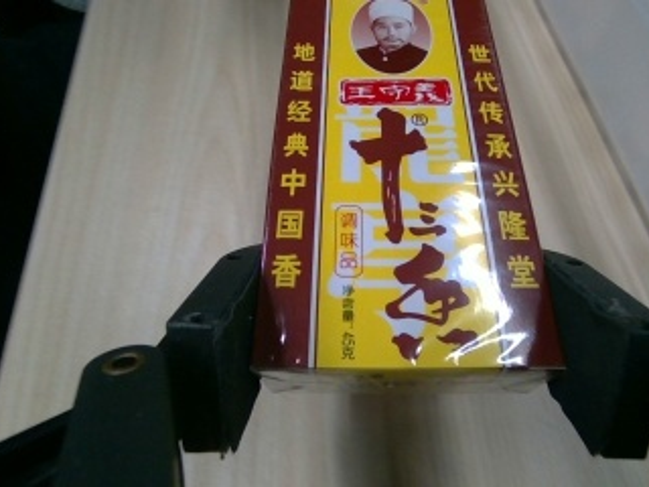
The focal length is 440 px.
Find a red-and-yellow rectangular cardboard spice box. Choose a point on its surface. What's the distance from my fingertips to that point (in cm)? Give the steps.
Where the fingertips would meet: pixel (389, 269), depth ≈ 11.2 cm
Red-and-yellow rectangular cardboard spice box: pixel (402, 193), depth ≈ 8.8 cm
Ahead = object depth - fingertip depth = 8.8 - 11.2 = -2.4 cm
Right of the fingertips ≈ 0.1 cm
Down from the fingertips ≈ -1.6 cm
Total distance = √(ahead² + right² + down²) = √((-2.4)² + 0.1² + (-1.6)²) = 2.9 cm
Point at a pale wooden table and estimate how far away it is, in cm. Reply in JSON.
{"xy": [130, 203], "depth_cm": 16.4}
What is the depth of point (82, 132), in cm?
17.8
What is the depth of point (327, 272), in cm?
8.2
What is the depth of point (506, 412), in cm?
13.5
